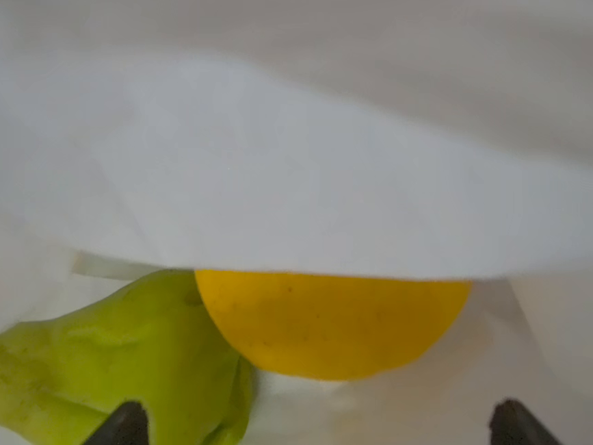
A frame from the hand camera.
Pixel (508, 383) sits 13.9 cm from the camera.
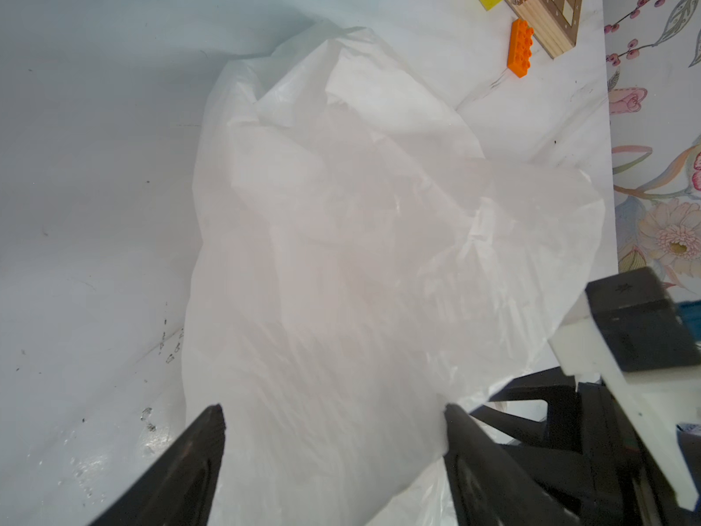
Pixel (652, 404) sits 13.6 cm from the camera.
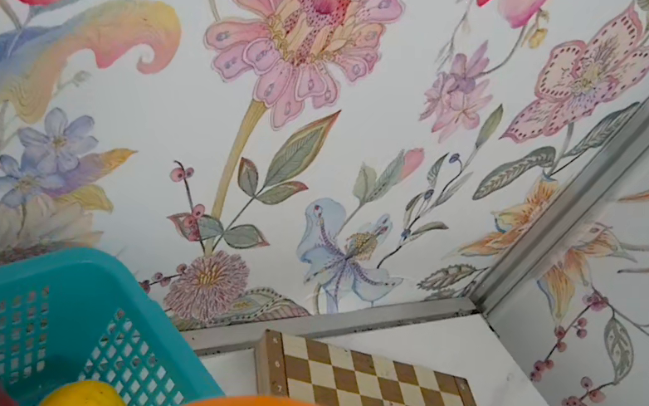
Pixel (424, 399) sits 56.7 cm from the camera.
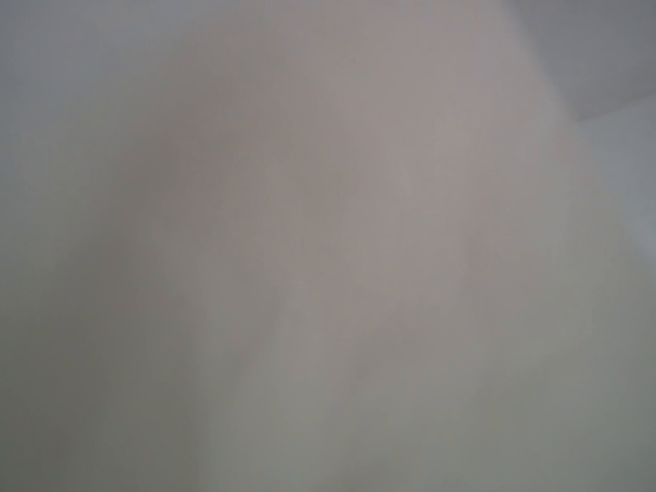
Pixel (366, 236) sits 14.1 cm from the camera.
